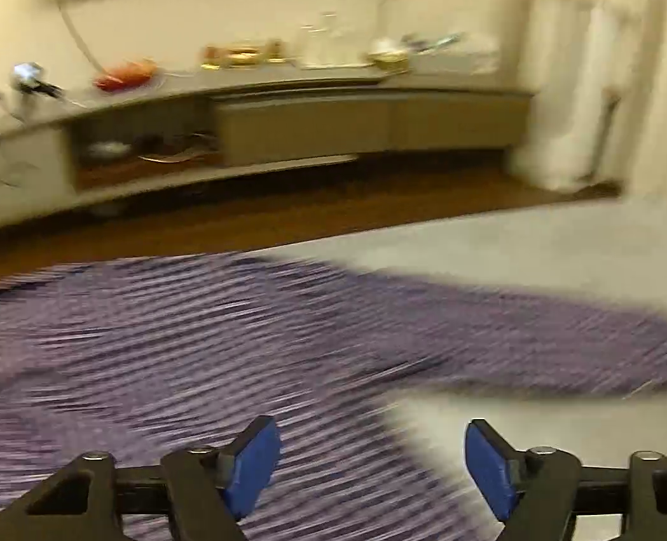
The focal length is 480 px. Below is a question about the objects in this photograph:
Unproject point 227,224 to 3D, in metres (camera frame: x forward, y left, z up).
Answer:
(1.534, 0.347, 0.153)

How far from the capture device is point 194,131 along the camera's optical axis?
5.189ft

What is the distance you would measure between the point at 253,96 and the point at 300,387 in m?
1.245

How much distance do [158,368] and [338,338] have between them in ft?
0.511

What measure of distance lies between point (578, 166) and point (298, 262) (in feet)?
5.645

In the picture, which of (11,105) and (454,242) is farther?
(11,105)

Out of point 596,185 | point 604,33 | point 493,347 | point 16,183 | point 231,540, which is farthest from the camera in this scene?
point 596,185

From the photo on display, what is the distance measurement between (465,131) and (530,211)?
3.682 ft

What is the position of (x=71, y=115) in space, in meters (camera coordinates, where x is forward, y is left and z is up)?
(1.231, 0.792, 0.479)

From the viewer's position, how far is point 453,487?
0.286 meters

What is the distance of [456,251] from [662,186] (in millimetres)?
1641

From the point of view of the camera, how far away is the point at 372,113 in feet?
4.972

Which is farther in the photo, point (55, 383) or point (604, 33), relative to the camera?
point (604, 33)

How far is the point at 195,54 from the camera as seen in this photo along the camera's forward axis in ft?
5.130

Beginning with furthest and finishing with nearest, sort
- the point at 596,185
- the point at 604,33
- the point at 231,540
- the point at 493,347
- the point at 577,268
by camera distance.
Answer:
the point at 596,185
the point at 604,33
the point at 577,268
the point at 493,347
the point at 231,540

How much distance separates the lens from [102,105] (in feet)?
4.189

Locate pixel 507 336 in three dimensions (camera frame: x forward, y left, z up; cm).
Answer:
(41.4, -15.9, -5.9)

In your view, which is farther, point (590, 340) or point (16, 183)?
point (16, 183)

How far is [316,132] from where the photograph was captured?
150.1cm

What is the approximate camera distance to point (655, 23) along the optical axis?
139.3cm

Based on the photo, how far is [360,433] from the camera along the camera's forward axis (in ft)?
1.062

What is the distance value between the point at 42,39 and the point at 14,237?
0.730 metres

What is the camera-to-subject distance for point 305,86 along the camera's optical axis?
1.448 m
